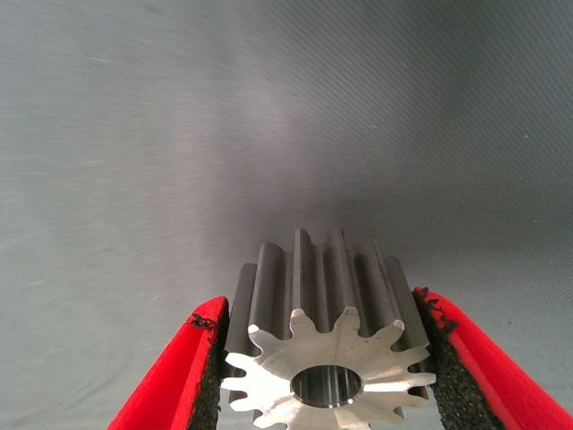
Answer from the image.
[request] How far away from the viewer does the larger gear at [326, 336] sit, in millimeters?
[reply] 71 mm from the camera.
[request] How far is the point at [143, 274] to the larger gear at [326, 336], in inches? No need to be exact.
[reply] ~3 in
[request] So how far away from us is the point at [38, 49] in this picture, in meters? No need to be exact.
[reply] Roughly 0.08 m from the viewpoint.
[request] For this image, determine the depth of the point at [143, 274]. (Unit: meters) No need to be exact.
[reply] Its depth is about 0.12 m.
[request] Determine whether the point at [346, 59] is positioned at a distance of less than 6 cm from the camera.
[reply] No
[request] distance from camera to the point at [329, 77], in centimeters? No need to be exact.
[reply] Looks like 9 cm.
